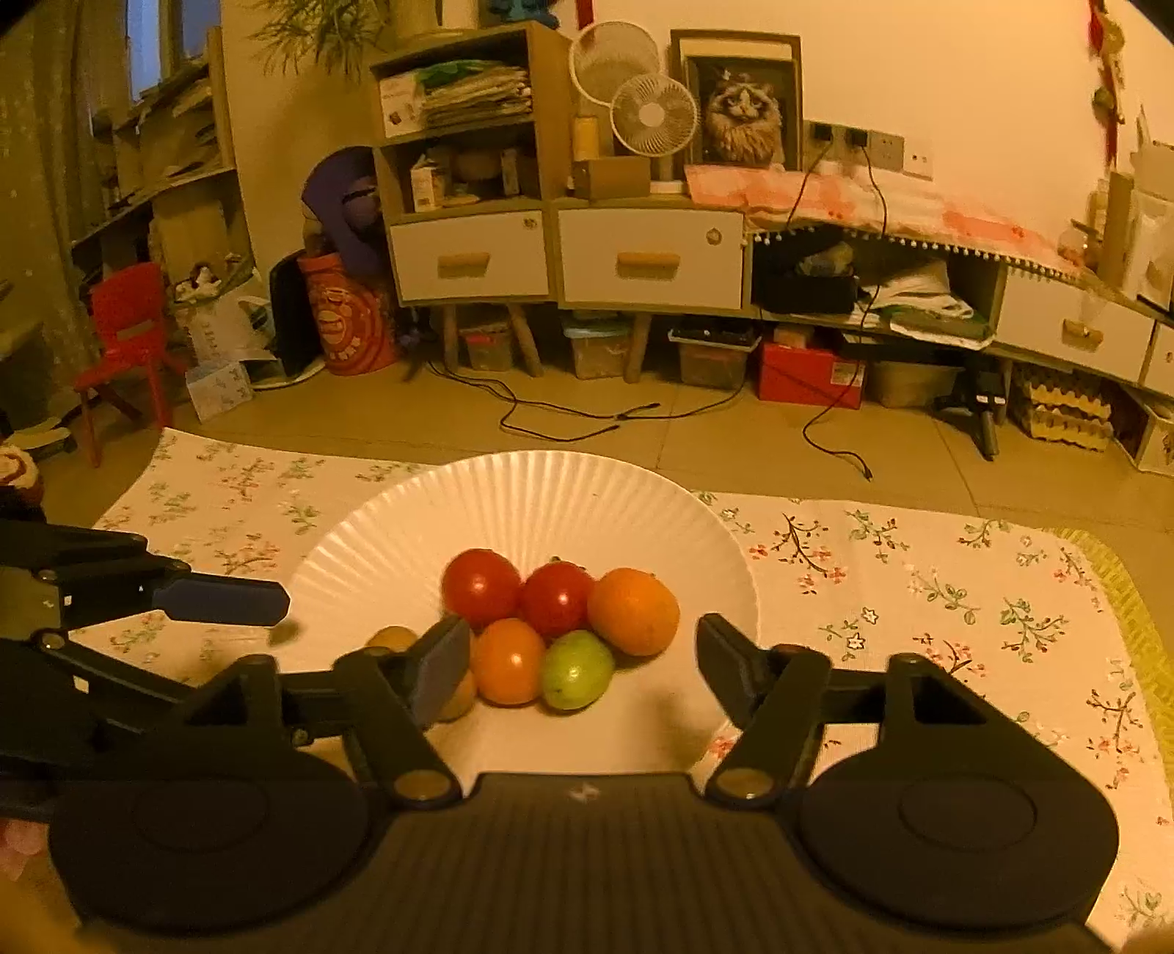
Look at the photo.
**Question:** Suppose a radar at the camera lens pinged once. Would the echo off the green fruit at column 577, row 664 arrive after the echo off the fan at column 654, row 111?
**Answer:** No.

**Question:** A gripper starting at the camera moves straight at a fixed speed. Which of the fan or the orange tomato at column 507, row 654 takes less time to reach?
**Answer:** The orange tomato.

